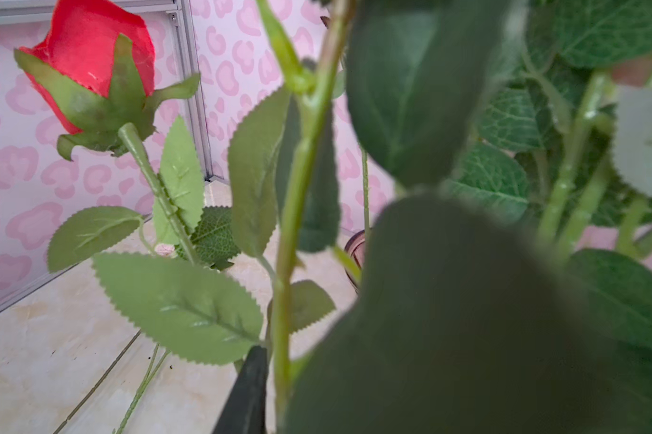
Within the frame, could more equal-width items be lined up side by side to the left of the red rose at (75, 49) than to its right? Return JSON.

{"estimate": "no"}

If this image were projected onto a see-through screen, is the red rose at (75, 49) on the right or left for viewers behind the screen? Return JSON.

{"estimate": "right"}

